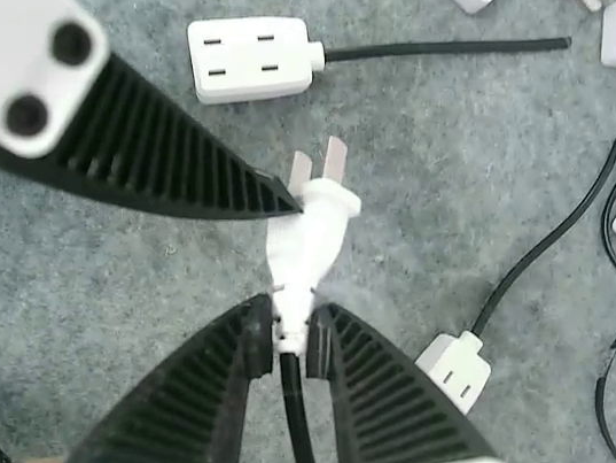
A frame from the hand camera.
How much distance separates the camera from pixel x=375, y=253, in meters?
0.256 m from the camera.
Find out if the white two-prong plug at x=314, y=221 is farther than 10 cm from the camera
yes
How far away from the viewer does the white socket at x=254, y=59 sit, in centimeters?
Roughly 22.6 cm.
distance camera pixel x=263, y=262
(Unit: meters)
About 0.248 m from the camera.
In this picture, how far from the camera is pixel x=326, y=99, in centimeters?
Around 25.1 cm.
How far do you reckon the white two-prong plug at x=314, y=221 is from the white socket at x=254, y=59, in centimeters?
Estimated: 11.0 cm.
